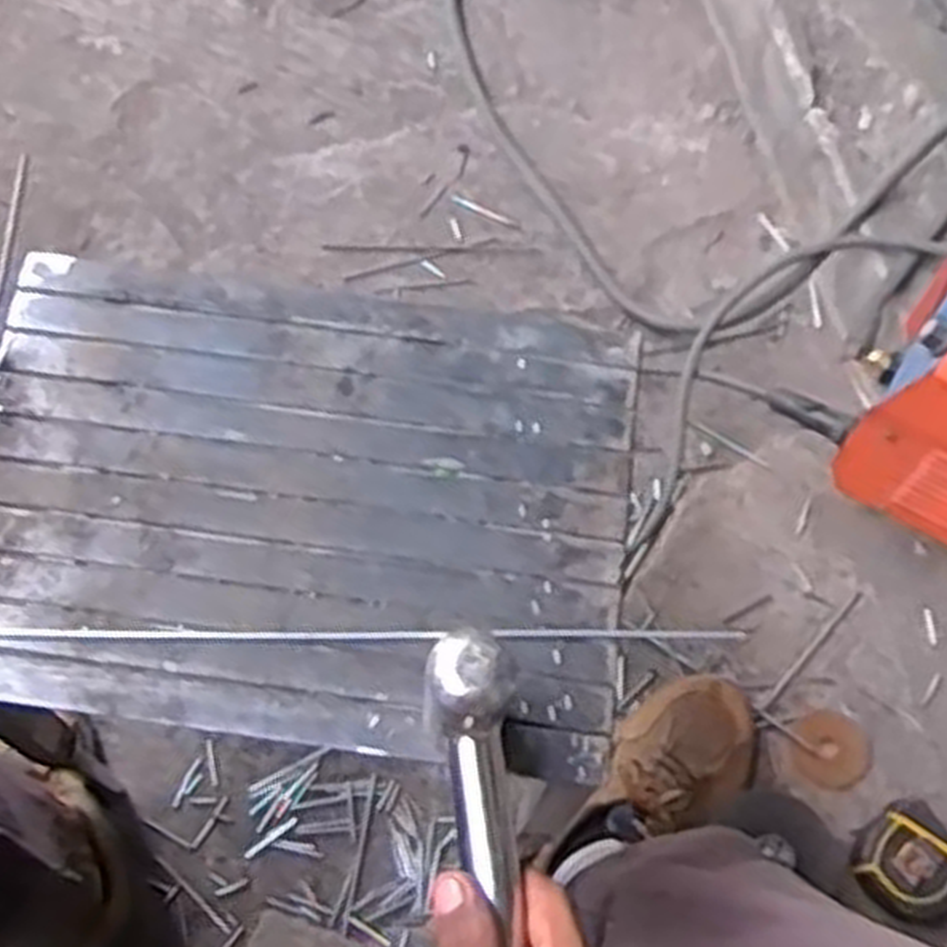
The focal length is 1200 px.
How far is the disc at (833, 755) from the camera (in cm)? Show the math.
Opposite edges: (785, 755), (872, 755)
Actual size ≈ 7.0 cm
Size in pixels = 872 - 785 = 87 px
Depth = focal length · actual size / size in pixels = 1200 · 7.0 / 87 = 96.6 cm
